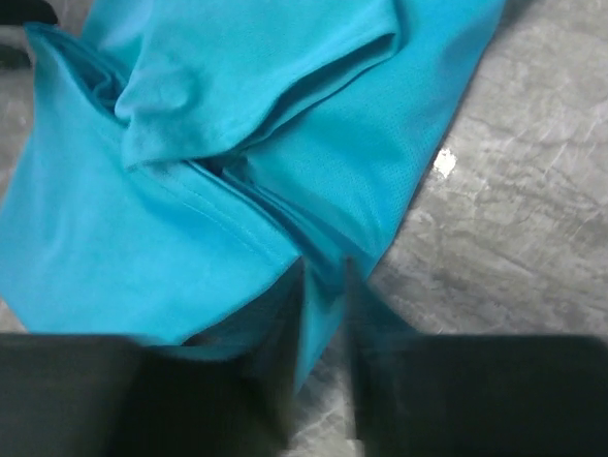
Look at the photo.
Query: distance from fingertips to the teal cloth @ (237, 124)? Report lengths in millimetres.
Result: 86 millimetres
